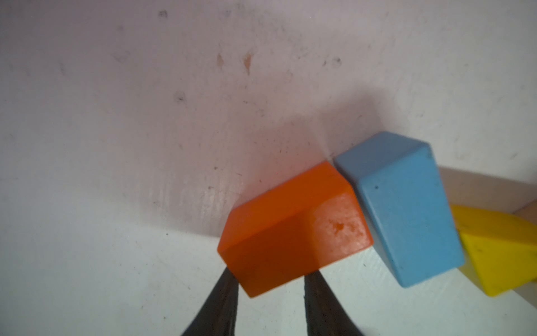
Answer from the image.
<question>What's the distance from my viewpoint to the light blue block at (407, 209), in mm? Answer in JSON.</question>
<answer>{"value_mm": 73}</answer>
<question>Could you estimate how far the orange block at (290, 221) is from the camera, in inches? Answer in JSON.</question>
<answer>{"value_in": 2.9}</answer>
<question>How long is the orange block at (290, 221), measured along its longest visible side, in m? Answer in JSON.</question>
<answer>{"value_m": 0.060}</answer>
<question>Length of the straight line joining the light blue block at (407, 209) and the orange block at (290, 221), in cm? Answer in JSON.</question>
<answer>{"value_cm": 4.6}</answer>
